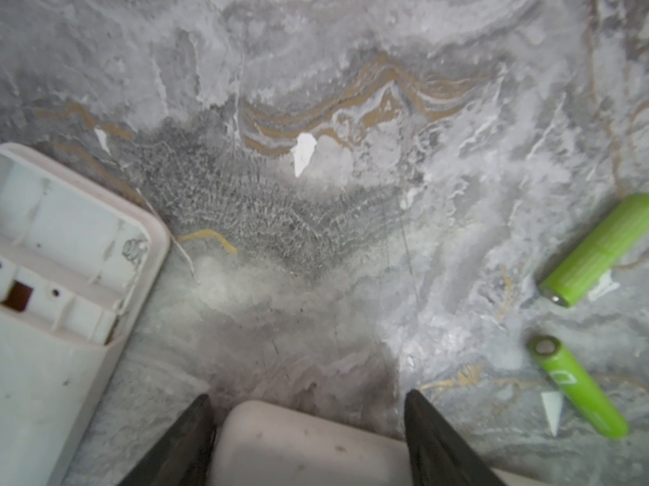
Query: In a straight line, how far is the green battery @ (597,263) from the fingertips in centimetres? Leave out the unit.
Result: 10.7
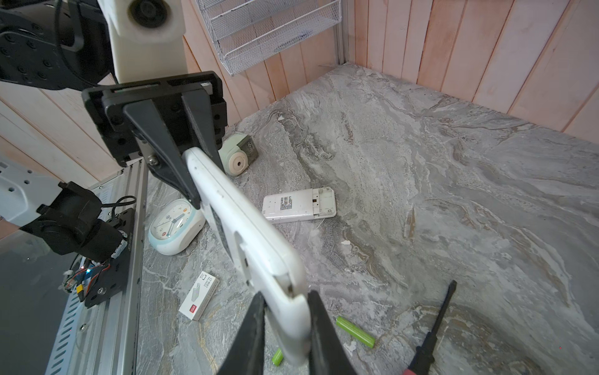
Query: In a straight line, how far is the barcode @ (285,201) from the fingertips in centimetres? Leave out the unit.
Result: 27.7
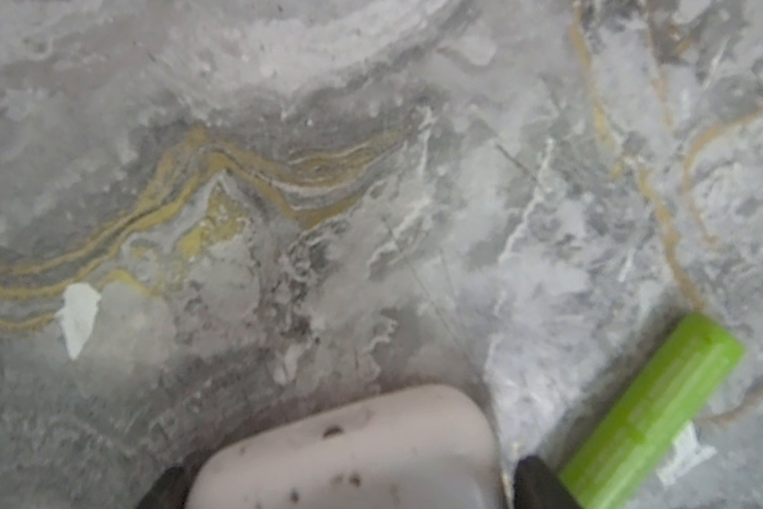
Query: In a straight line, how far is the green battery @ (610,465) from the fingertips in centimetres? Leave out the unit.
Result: 4.8
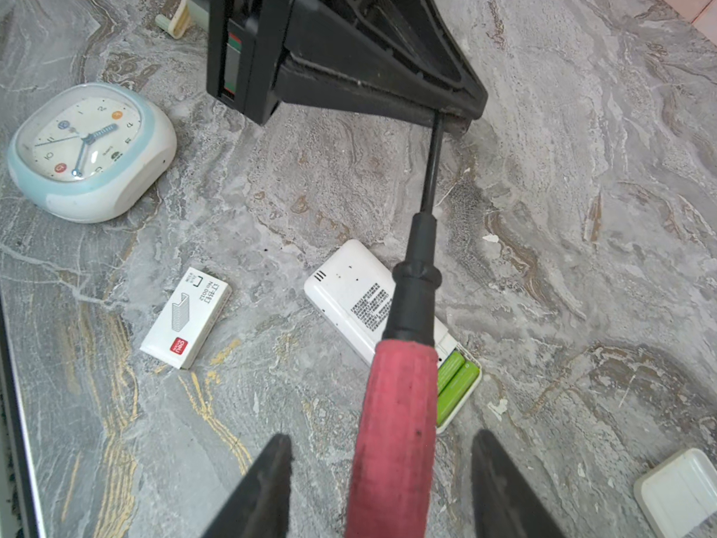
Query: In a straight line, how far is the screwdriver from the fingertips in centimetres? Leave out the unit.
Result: 0.8
